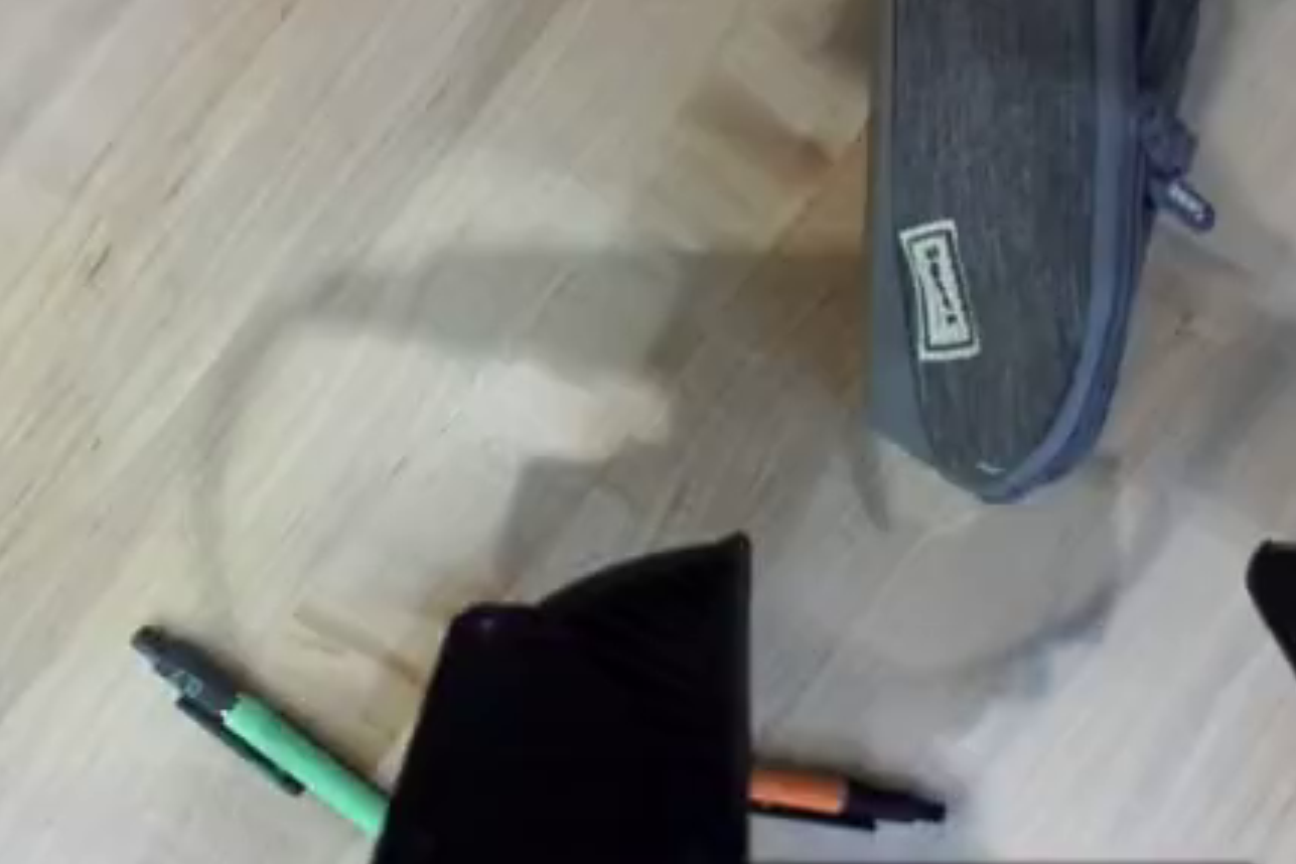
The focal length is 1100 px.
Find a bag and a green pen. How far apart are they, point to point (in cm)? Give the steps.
Bag: pixel (1037, 13), depth ~ 25.8 cm
Green pen: pixel (243, 723), depth ~ 31.1 cm
Offset across the image ~ 27.6 cm
Depth offset = 31.1 - 25.8 = 5.3 cm
Distance = sqrt(offset across the image**2 + depth offset**2) = sqrt(27.6**2 + 5.3**2) = 28.1 cm
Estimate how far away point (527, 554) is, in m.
0.33
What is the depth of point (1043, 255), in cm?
26.5
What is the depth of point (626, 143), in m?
0.33
